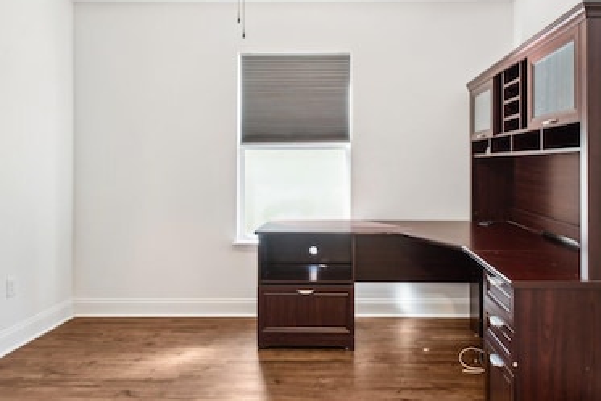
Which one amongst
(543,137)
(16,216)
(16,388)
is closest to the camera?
(543,137)

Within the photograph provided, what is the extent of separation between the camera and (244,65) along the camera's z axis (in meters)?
3.90

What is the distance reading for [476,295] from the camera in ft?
11.5

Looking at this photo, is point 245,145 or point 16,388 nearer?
point 16,388

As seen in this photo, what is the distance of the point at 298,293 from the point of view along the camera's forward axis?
3.26 m

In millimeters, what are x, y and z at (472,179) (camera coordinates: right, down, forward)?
(1296, -161, 3488)

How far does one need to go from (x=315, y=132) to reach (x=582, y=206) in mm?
2373

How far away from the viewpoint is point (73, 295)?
13.5ft

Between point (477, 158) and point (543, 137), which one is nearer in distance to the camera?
point (543, 137)

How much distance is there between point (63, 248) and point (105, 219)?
360 mm

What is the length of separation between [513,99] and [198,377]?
2.38 meters

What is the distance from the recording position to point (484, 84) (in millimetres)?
3052

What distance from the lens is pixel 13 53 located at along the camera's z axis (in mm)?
3333

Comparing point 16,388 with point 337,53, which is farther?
point 337,53

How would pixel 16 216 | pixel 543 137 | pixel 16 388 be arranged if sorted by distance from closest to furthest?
pixel 543 137 → pixel 16 388 → pixel 16 216

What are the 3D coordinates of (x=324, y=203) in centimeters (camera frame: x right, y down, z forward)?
(21, 2, 397)

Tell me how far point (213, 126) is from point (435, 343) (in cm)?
235

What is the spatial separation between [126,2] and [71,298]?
241 cm

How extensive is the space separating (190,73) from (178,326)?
1.97 metres

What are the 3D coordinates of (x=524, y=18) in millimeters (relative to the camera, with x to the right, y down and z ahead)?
(1676, -1362, 3361)

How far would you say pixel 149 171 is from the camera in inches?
157

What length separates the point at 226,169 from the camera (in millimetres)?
3932

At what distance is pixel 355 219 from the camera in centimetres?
382
